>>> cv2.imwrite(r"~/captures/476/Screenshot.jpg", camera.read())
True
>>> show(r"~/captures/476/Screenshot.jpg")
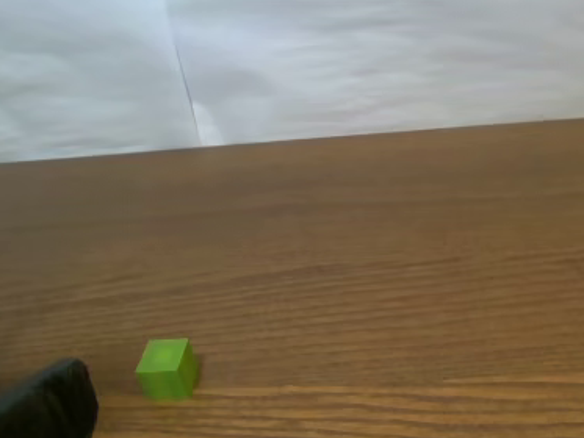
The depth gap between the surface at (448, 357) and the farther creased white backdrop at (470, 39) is 24.5cm.
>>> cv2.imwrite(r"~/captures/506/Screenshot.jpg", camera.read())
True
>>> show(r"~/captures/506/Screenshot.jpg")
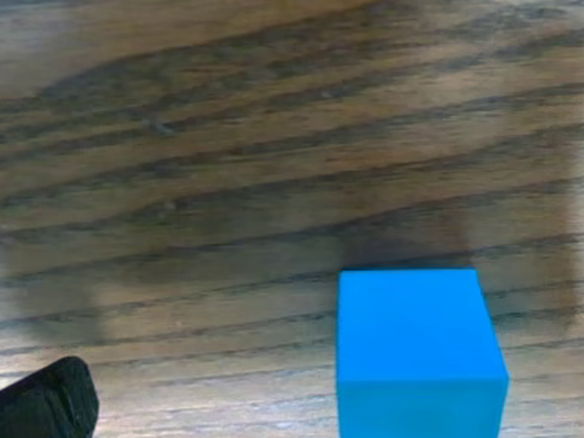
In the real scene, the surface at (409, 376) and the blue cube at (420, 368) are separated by 0.2cm, point to point.
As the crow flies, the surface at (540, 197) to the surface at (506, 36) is 2.8cm.
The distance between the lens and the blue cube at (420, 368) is 7.4cm.
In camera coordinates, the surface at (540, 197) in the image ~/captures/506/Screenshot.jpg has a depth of 8.3cm.
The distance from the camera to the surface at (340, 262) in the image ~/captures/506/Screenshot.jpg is 9.4cm.
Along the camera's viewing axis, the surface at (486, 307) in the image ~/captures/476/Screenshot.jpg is 34.4cm out.
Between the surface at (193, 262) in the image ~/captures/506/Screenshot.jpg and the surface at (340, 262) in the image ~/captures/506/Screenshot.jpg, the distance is 2.7cm.
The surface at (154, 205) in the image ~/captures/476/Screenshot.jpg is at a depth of 55.2cm.
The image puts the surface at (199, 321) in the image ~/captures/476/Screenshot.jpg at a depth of 38.3cm.
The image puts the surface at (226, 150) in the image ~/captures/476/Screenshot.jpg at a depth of 65.1cm.
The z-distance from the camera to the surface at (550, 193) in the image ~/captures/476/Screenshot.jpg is 45.3cm.
